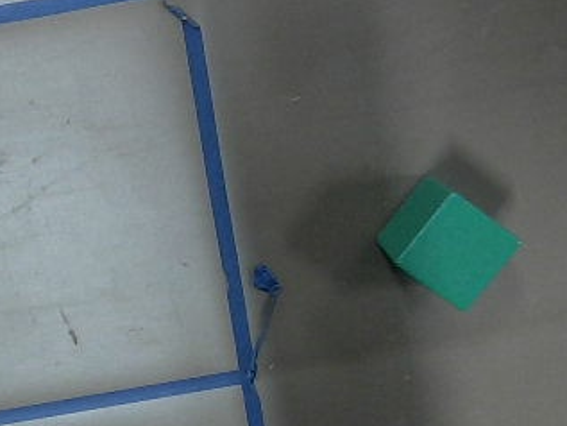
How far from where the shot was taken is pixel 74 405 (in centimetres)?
50.1

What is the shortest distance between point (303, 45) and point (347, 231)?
4.40 inches

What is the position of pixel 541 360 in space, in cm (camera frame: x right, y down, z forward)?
(15.8, 9.1, 53.3)

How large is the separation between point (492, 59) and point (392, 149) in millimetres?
73

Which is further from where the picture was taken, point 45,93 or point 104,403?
point 104,403

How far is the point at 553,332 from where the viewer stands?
1.734 feet

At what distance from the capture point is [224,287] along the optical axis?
1.623 ft

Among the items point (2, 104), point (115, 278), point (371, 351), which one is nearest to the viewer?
point (2, 104)

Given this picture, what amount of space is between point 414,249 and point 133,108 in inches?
6.78

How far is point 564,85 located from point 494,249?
0.356 ft

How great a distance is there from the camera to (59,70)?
45.0 cm

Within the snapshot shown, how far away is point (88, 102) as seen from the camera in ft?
1.499

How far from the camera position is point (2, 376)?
0.491 m

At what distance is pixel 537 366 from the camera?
533mm

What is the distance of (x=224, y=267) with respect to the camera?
1.612 ft

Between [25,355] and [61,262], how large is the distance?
0.210 ft

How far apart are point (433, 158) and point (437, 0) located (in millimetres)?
88

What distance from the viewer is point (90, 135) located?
46.1 centimetres

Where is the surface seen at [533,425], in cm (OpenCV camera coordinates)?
(15.7, 13.4, 54.4)

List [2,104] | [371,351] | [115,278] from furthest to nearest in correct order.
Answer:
[371,351] → [115,278] → [2,104]

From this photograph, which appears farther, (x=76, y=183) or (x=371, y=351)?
(x=371, y=351)

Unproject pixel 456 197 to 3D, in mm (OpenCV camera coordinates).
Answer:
(90, -8, 448)

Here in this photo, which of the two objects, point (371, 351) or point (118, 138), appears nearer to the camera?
point (118, 138)
